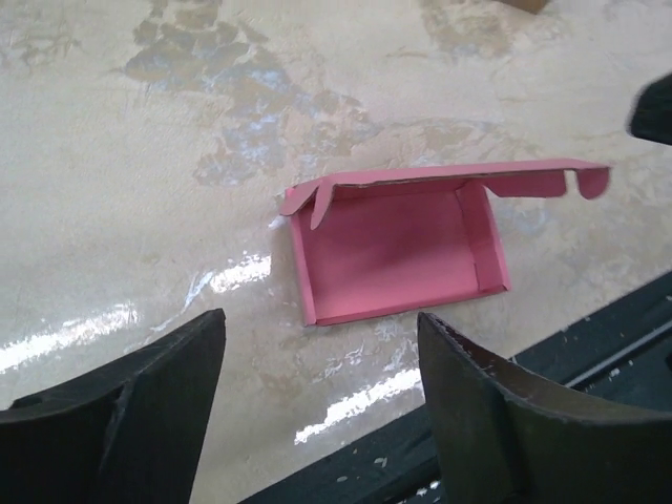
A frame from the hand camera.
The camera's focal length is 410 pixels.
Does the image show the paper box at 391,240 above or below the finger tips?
The paper box at 391,240 appears above the finger tips in the image.
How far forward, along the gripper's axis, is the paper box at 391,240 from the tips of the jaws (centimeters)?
Around 11 cm to go.
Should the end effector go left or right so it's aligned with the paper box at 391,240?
Confirmed: right.
